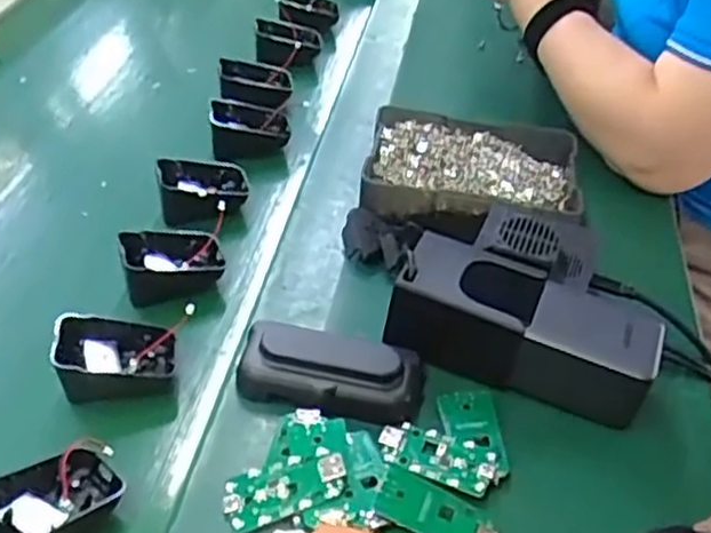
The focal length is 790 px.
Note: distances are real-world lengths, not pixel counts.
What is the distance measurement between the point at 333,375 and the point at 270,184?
0.25 m

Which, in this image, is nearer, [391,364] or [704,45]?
[391,364]

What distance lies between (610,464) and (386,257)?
199 mm

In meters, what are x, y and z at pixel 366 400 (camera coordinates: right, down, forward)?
(0.006, 0.077, 0.457)

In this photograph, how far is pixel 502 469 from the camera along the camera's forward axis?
43.5cm

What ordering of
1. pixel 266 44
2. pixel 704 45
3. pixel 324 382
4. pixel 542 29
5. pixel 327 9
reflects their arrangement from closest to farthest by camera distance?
pixel 324 382, pixel 704 45, pixel 542 29, pixel 266 44, pixel 327 9

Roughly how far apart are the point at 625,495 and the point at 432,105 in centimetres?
56.0

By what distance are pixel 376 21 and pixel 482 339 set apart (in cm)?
51.8

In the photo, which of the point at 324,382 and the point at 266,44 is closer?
the point at 324,382

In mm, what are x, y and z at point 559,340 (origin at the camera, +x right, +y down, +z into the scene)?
(116, 42, 452)

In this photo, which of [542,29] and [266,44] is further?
[266,44]

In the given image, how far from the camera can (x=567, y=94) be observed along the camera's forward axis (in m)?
0.67

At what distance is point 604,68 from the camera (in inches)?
25.83

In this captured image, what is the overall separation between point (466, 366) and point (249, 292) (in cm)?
16.0

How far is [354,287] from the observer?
1.806 feet

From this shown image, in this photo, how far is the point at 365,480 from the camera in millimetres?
424

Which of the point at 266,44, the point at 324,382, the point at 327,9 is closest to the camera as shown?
the point at 324,382

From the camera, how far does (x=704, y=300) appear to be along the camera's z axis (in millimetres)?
754

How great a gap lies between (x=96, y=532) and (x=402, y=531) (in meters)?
0.16

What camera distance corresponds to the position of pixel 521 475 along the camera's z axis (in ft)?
1.44

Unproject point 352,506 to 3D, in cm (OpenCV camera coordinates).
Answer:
(-0.1, 12.2, 40.4)

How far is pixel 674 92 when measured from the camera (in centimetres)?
63.5

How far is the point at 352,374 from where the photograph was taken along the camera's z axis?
457 millimetres
